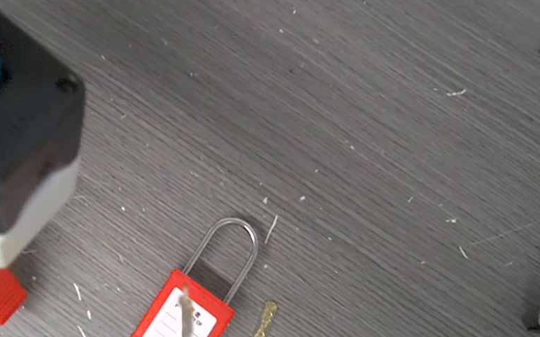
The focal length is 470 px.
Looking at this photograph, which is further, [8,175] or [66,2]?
[66,2]

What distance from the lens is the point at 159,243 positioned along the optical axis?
0.844 ft

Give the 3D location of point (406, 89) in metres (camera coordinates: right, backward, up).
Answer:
(0.078, -0.307, 0.042)

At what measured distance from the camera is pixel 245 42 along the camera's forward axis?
0.29 meters

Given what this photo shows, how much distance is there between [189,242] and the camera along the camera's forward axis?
261 millimetres

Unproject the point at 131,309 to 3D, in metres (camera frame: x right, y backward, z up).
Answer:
(-0.078, -0.246, -0.073)

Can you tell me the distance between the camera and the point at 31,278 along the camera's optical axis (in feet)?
0.79

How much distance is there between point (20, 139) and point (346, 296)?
0.22 meters

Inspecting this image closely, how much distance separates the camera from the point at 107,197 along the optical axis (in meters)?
0.26

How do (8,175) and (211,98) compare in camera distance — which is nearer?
(8,175)

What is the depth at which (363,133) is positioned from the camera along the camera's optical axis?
295 millimetres

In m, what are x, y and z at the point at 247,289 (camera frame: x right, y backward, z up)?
(-0.014, -0.260, -0.064)

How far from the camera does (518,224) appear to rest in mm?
299

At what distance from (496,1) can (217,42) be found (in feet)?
0.57

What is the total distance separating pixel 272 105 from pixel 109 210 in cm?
11.2

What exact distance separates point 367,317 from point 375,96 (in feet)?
0.40

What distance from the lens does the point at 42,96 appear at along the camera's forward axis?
0.09 m

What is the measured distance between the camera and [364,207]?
0.28 m

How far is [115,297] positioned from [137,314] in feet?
0.05

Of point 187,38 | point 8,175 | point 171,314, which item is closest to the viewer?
point 8,175

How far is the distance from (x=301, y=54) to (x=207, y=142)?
0.252 ft

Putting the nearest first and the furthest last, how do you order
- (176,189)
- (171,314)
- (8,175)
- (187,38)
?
(8,175), (171,314), (176,189), (187,38)

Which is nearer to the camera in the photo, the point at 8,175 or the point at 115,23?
the point at 8,175
